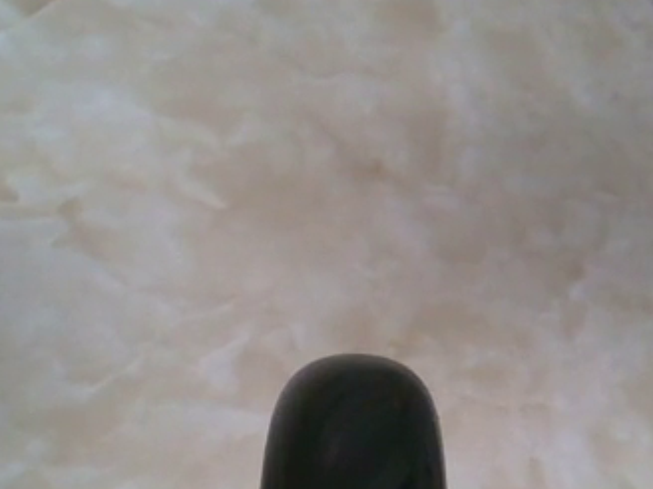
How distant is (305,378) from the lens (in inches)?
3.41

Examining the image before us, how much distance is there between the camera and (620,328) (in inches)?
14.63

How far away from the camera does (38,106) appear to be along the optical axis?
10.13 inches

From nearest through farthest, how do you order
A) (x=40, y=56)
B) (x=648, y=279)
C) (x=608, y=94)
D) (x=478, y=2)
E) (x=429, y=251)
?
(x=40, y=56) → (x=429, y=251) → (x=648, y=279) → (x=478, y=2) → (x=608, y=94)

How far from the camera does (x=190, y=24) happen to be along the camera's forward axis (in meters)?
0.316

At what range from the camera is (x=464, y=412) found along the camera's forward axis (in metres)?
0.289

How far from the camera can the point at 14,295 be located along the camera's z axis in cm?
22.0

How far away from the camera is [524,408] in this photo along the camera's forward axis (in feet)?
1.011

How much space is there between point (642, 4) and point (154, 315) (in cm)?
50.2

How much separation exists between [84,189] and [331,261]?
9.1 centimetres

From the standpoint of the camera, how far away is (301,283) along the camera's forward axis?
0.279 metres

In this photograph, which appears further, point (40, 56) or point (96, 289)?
point (40, 56)

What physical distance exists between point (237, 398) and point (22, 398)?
6.4 centimetres

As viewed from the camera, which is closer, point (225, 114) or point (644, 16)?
point (225, 114)

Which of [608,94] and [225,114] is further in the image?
[608,94]

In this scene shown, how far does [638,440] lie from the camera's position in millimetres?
337

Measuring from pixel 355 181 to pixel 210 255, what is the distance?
3.24 inches

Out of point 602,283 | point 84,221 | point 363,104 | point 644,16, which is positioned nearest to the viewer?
point 84,221

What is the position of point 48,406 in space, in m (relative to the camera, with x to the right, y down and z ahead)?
(-0.075, 0.044, 0.208)

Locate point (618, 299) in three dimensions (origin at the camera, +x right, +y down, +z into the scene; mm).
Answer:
(145, 27, 383)

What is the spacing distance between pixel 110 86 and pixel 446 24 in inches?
8.28

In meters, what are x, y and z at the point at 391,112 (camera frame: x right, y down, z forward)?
(0.029, -0.058, 0.358)

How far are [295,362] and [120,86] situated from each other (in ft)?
0.373
